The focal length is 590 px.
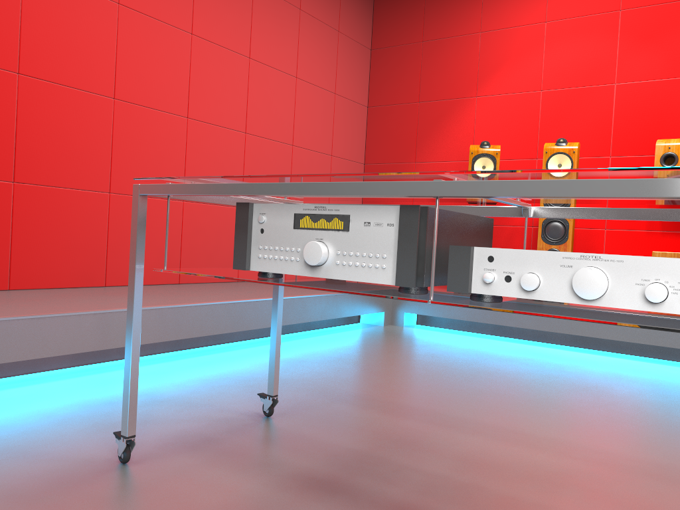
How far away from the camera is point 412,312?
4.01m

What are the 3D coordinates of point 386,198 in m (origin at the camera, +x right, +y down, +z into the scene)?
(0.12, -0.15, 1.54)

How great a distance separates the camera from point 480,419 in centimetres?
197

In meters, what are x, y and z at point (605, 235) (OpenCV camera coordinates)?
(1.84, -0.14, 4.06)

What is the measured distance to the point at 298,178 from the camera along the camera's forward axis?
115cm

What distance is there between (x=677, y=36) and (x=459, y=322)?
92.1 inches

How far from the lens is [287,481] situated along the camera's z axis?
138 cm

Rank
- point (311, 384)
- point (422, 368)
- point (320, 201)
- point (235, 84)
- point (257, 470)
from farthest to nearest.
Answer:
point (320, 201)
point (235, 84)
point (422, 368)
point (311, 384)
point (257, 470)

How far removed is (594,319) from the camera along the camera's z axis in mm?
827

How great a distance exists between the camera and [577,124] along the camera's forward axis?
4.18 metres

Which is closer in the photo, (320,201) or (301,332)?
(301,332)

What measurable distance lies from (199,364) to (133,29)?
1.89m

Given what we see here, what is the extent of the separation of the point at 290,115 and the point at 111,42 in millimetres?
1485

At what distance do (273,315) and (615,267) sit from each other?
1.17m

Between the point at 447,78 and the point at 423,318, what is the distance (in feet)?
6.47

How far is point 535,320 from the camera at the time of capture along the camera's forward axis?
3547 mm

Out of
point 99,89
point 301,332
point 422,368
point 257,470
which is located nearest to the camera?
point 257,470

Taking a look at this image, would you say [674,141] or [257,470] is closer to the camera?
[257,470]

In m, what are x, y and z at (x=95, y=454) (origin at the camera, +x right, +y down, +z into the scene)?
(-0.61, 0.50, 1.47)

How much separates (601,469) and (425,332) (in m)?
2.30

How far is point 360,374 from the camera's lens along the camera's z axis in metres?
2.54

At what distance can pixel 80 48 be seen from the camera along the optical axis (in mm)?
2947
